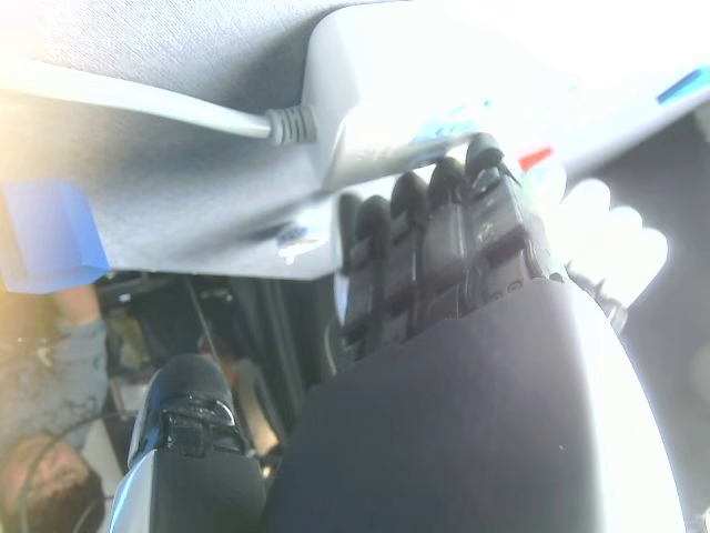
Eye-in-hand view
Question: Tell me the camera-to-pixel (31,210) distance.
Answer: Estimated at 126 millimeters.

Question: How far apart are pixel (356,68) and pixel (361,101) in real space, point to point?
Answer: ~9 millimeters

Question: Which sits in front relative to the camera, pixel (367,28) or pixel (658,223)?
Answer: Pixel (367,28).

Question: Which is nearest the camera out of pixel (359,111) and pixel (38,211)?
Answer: Pixel (359,111) is nearer the lens.

